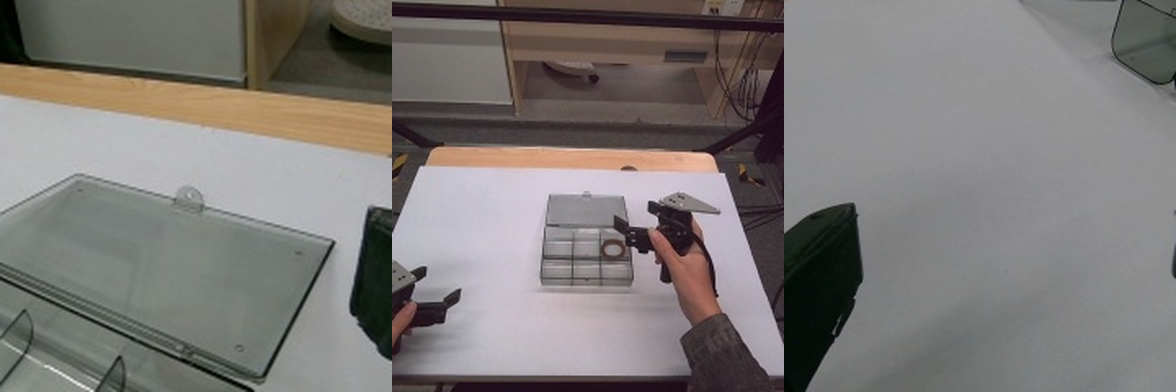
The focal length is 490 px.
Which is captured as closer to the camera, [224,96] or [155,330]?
[155,330]

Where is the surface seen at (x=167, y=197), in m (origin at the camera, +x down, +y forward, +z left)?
(0.001, 0.332, 0.020)

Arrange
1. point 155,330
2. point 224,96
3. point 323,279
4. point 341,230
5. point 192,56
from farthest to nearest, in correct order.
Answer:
point 192,56 > point 224,96 > point 341,230 > point 323,279 > point 155,330

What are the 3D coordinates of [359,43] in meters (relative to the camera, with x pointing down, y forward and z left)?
(-0.515, 1.767, -0.535)

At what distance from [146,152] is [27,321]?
0.175m

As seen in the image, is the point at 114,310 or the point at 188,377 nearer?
the point at 188,377

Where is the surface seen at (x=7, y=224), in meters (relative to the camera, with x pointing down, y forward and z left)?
(0.020, 0.323, 0.132)

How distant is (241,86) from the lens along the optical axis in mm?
1547

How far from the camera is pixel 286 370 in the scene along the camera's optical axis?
235mm

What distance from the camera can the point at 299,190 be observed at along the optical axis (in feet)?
1.078

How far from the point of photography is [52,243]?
1.002 feet

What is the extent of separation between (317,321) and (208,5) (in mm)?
1307

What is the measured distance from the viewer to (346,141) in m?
0.400

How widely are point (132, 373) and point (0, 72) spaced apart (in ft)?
1.535

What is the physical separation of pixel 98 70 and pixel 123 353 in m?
1.577

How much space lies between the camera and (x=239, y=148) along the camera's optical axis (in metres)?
0.367

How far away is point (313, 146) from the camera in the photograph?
36.4 cm

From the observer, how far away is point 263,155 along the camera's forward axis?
0.361m

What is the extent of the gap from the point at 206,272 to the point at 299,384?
76mm

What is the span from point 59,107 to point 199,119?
0.429 feet

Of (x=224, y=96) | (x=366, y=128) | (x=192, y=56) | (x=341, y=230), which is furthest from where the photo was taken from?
(x=192, y=56)

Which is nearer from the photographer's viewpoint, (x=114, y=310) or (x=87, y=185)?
(x=114, y=310)

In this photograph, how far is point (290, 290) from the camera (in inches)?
10.57
